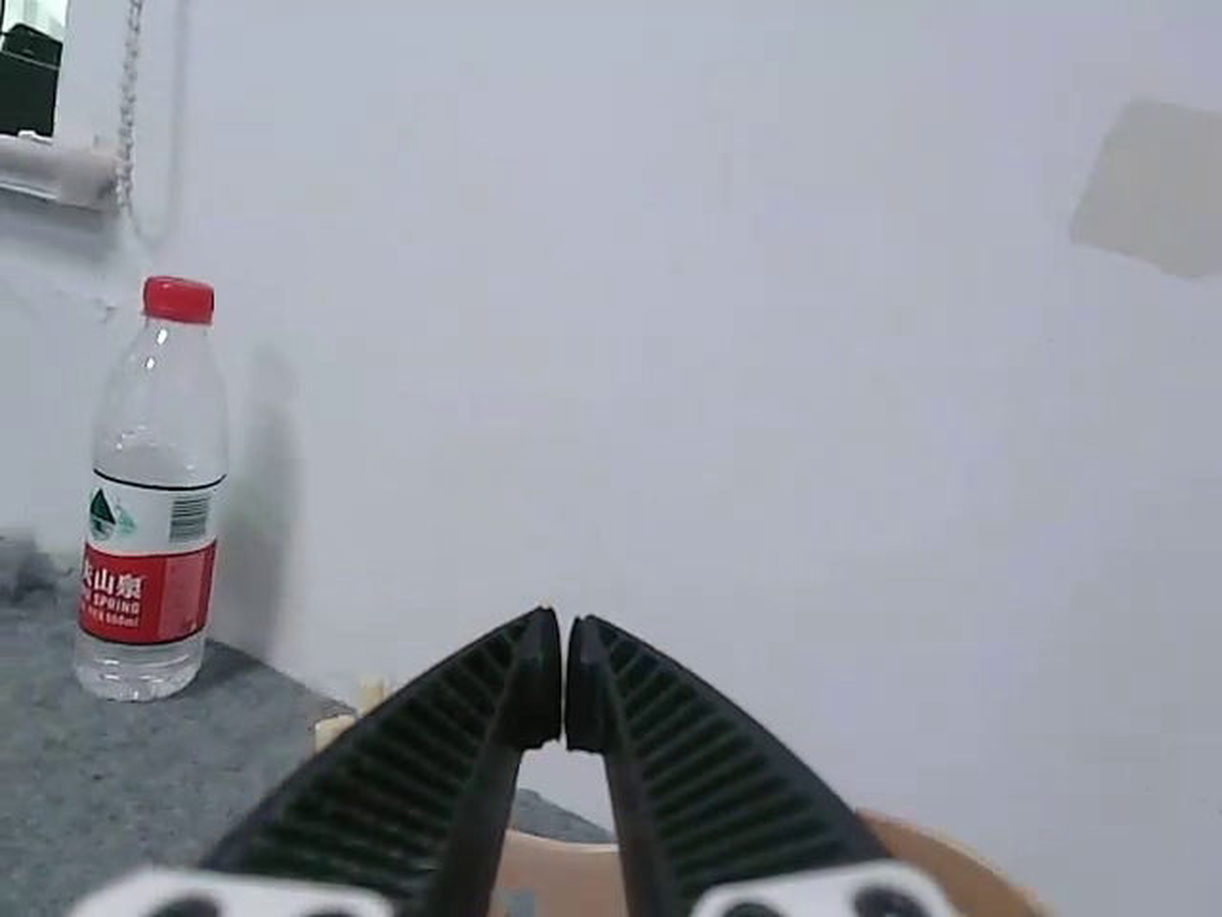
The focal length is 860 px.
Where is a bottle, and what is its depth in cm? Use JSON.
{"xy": [153, 497], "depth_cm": 44.6}
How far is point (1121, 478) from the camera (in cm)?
35.4
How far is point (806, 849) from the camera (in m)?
0.081
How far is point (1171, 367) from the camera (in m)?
0.345
